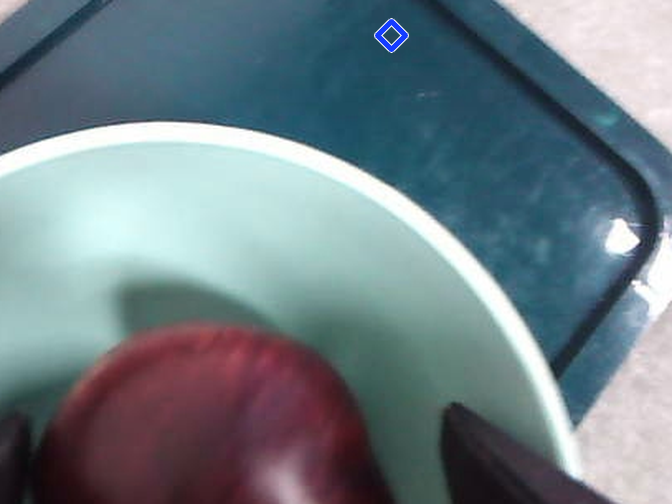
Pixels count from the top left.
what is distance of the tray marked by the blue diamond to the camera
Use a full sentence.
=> In camera coordinates, the tray marked by the blue diamond has a depth of 0.199 m.
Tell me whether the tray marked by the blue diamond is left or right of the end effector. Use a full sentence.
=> The tray marked by the blue diamond lies to the gripper's right.
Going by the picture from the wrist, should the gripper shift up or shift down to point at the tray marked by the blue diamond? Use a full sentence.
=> Judging by the wrist camera, the tool tip reaches alignment with the tray marked by the blue diamond by moving up.
